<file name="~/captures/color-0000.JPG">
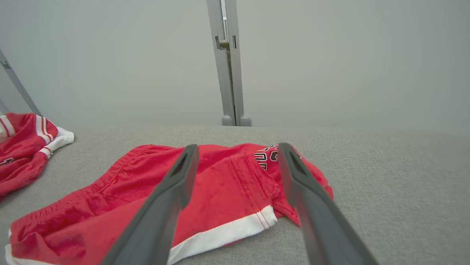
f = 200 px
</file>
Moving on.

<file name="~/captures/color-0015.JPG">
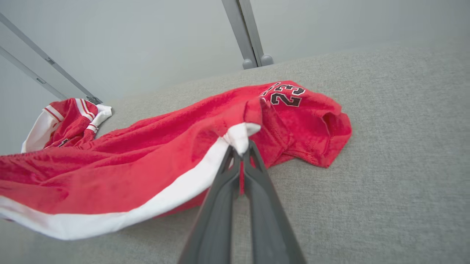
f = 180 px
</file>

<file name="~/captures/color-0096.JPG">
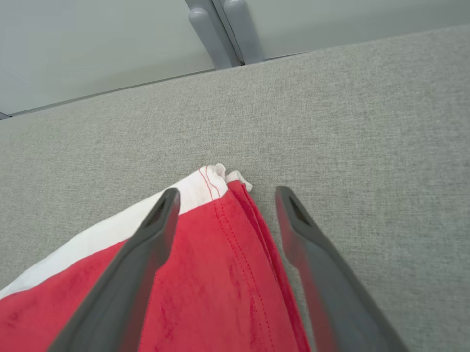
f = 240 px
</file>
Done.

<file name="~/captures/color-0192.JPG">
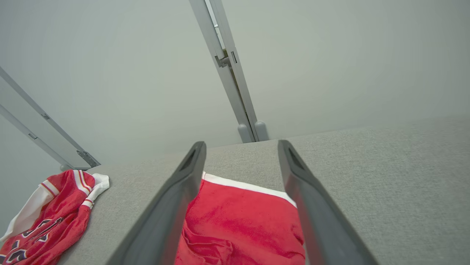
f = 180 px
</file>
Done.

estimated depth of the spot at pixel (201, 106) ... 693 mm
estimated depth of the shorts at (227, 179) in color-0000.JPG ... 222 mm
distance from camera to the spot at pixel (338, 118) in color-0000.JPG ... 648 mm
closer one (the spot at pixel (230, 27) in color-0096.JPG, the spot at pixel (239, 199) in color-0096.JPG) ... the spot at pixel (239, 199) in color-0096.JPG
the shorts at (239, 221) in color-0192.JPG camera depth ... 211 mm
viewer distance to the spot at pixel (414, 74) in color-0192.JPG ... 482 mm
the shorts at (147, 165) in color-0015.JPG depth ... 171 mm
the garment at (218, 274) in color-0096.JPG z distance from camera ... 142 mm
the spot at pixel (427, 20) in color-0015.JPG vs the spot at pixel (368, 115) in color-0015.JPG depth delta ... 233 mm
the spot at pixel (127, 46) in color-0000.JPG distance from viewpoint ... 667 mm
